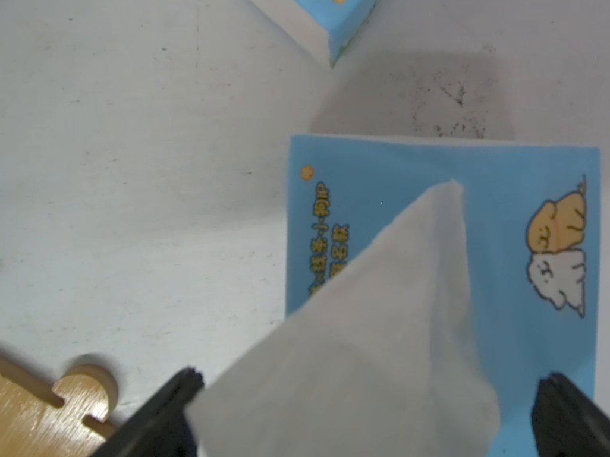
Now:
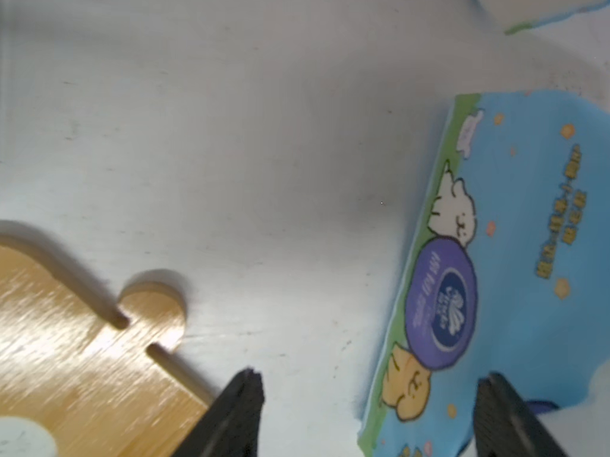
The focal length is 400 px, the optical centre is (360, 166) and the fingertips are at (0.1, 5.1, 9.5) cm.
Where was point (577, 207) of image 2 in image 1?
[339, 242]
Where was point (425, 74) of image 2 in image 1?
[271, 128]
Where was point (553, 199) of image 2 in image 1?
[310, 240]
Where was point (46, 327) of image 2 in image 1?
[7, 414]
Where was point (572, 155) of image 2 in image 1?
[319, 193]
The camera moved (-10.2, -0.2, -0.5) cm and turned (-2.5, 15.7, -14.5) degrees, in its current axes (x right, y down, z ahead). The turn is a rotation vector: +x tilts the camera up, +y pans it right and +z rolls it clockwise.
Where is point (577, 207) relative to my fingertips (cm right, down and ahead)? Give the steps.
Match in image 1: (339, 242)
Lens distortion: small
Corrected for the turn = (339, 242) rotated by (2.5, -15.7, 14.5) degrees = (209, 206)
Disparity in x = 209 − 577 = -368 px
Pixels from centre = 209 − 360 = -151 px
Depth = (focal length × move right − pixels from centre × move ahead) ÷ disparity = (400 × (-10.2) − (-151) × (-0.5)) ÷ (-368) = (-4080 − 75.5) ÷ (-368) = -4155.5 ÷ (-368) = 11.3 cm
Right of the camera = (x − centre x) × depth ÷ focal length = (577 − 360) × 11.3 ÷ 400 = 6.1 cm
Down from the camera = (y − centre y) × depth ÷ focal length = (207 − 166) × 11.3 ÷ 400 = 1.2 cm
From the fingertips = (right, down, depth) − fingertips = (6.1, 1.2, 11.3) − (0.1, 5.1, 9.5) = (6.0, -3.9, 1.8) cm
If I closed now, would that point be between the fingertips? no
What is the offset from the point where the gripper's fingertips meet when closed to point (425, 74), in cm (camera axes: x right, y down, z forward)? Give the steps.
Match in image 1: (271, 128)
Lens distortion: small
Corrected for the turn = (271, 128) rotated by (2.5, -15.7, 14.5) degrees = (162, 67)
Disparity in x = 162 − 425 = -263 px
Pixels from centre = 162 − 360 = -198 px
Depth = (focal length × move right − pixels from centre × move ahead) ÷ disparity = (400 × (-10.2) − (-198) × (-0.5)) ÷ (-263) = (-4080 − 99) ÷ (-263) = -4179 ÷ (-263) = 15.9 cm
Right of the camera ≈ 2.6 cm
Down from the camera ≈ -3.4 cm
From the fingertips = (right, down, depth) − fingertips = (2.6, -3.4, 15.9) − (0.1, 5.1, 9.5) = (2.5, -8.5, 6.4) cm
If I closed now, would that point be between the fingertips? no
